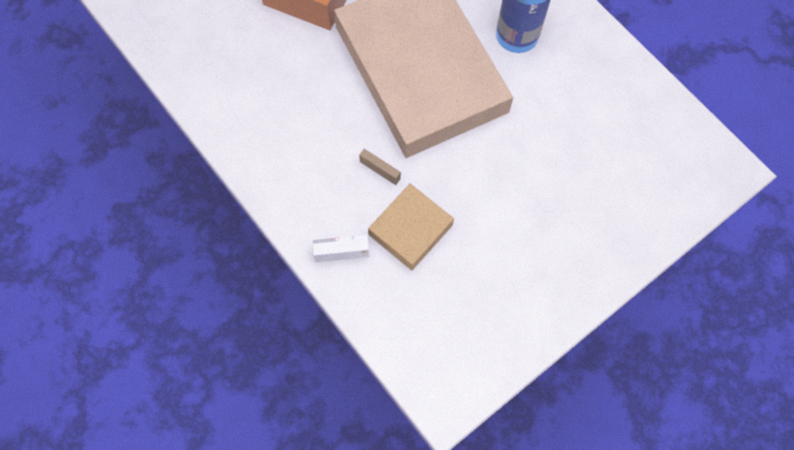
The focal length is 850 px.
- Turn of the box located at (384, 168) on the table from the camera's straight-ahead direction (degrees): 56 degrees
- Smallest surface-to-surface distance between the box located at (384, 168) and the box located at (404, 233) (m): 0.017 meters
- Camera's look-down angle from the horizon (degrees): 70 degrees
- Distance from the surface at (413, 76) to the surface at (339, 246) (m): 0.235 meters
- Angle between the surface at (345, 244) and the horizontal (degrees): 0 degrees
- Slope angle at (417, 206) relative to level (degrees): 0 degrees
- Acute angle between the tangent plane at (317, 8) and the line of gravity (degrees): 0 degrees
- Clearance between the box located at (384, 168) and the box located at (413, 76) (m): 0.026 meters
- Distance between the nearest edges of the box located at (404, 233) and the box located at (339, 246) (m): 0.007 meters
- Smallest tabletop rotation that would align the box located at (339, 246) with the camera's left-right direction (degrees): 6 degrees
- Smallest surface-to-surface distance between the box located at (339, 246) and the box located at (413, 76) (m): 0.119 meters
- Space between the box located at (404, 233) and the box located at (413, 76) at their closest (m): 0.043 meters
